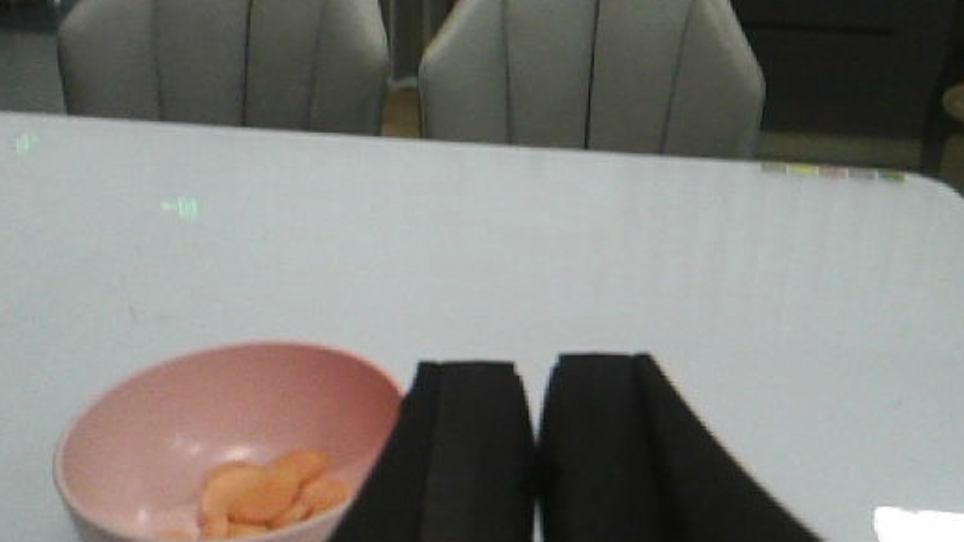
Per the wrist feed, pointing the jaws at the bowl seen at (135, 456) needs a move down.
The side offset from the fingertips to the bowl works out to 0.16 m left.
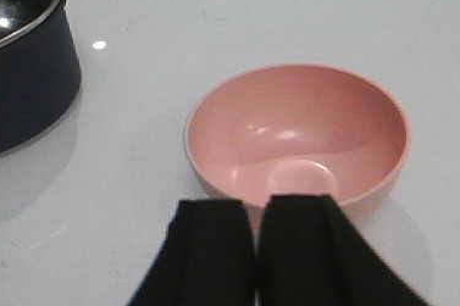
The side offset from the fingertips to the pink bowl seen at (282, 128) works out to 0.02 m right.
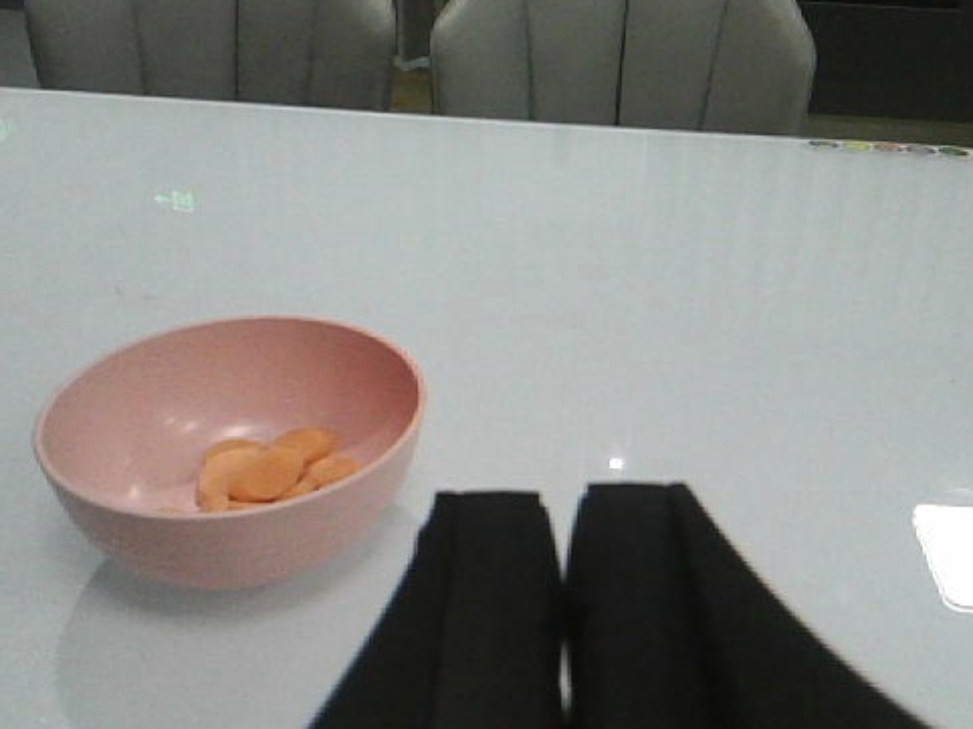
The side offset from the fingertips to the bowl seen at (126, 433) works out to 0.16 m left.
